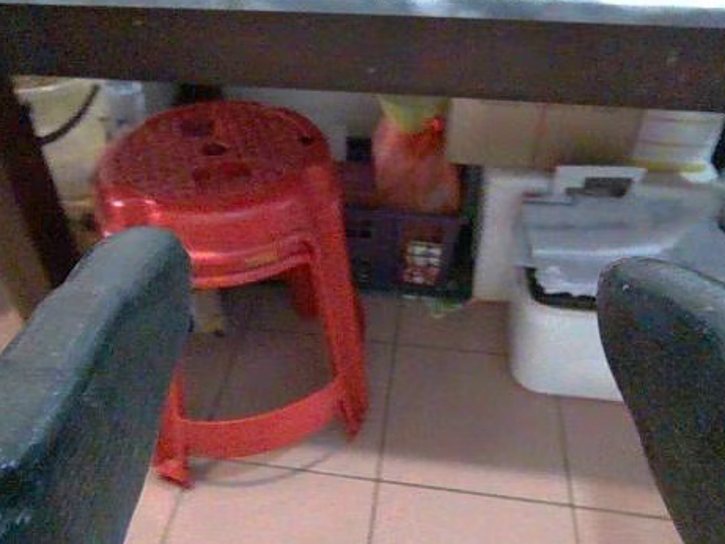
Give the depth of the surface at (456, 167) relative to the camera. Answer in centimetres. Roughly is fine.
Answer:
113 cm
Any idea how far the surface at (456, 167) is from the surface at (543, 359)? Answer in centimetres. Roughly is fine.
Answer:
36 cm
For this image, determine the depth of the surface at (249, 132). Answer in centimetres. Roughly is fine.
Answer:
83 cm
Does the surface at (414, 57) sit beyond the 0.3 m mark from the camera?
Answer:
Yes
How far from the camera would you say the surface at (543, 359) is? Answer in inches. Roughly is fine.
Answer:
40 in
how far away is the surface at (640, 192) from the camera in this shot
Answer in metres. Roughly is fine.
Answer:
1.04 m
